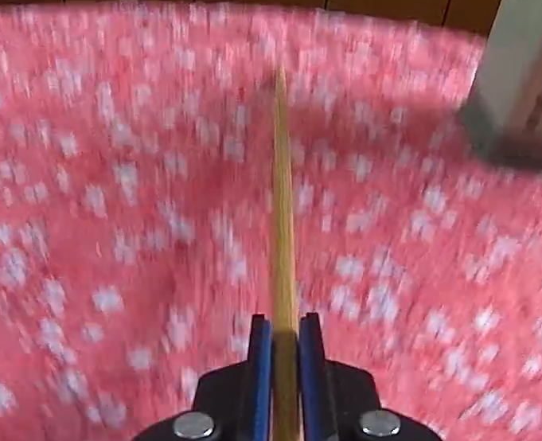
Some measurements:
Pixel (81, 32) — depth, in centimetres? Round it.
It's about 30 cm away.
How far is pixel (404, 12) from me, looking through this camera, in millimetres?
Somewhere near 1338 mm.
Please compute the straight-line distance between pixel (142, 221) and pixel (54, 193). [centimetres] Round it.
Best guess: 5 cm.
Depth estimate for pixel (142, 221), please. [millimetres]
Looks like 199 mm.
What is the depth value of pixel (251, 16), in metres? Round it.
0.33 m from the camera.
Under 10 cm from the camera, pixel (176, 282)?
Nope.
